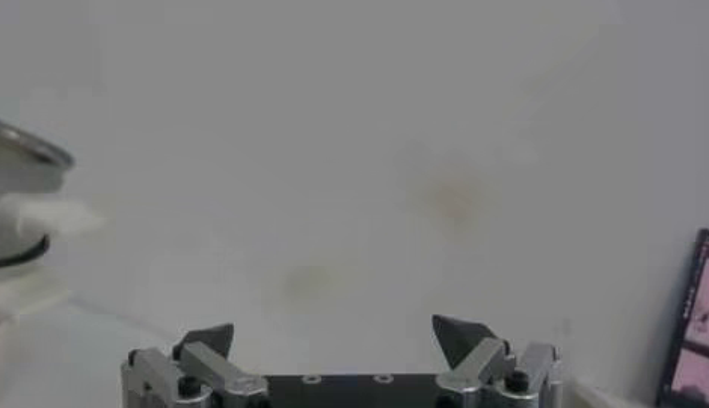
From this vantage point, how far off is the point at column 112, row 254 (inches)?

26.1

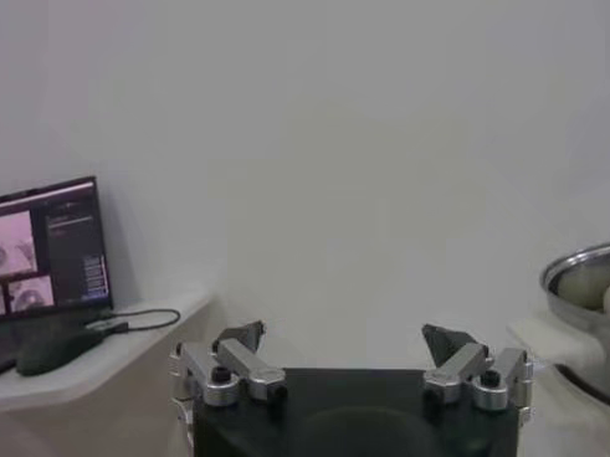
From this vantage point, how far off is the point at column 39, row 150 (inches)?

31.8

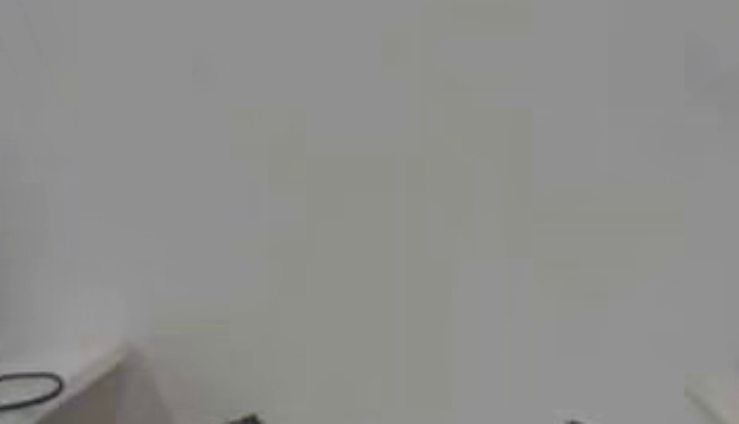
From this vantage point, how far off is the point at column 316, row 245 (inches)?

28.1

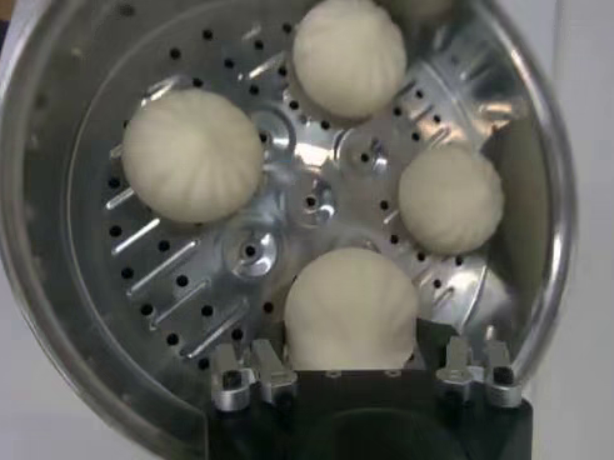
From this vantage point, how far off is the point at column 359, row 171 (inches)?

11.0

